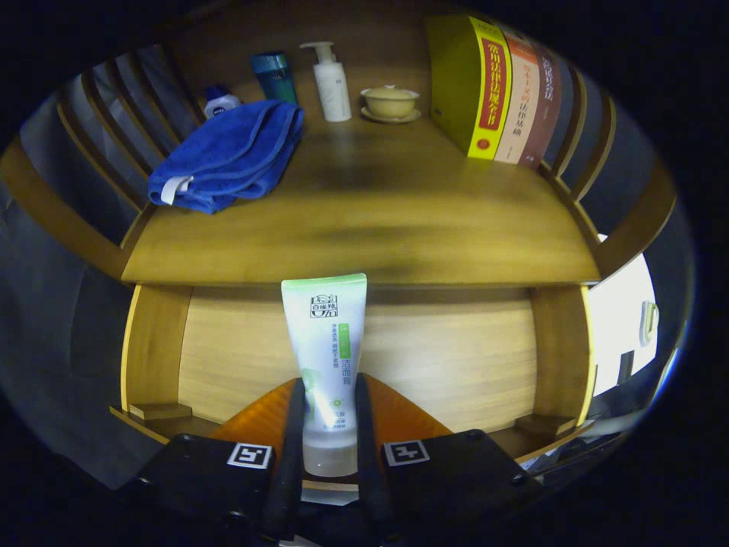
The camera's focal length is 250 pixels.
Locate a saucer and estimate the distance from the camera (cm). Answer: <390, 120>, 29.9 cm
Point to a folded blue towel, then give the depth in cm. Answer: <228, 156>, 19.4 cm
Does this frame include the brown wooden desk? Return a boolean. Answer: True
